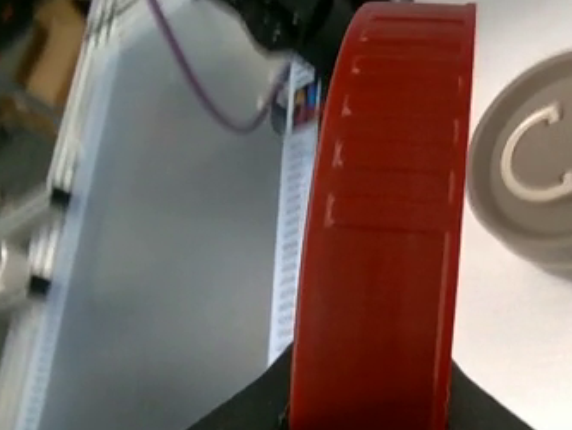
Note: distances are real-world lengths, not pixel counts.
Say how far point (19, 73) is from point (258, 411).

133.8 in

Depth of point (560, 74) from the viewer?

Somewhere near 13.9 in.

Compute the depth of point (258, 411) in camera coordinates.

That's 3.6 in.

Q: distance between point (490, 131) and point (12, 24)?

About 134.0 in.

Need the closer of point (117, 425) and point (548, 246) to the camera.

Point (548, 246), I think.

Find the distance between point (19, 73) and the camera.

126.5 in, roughly.

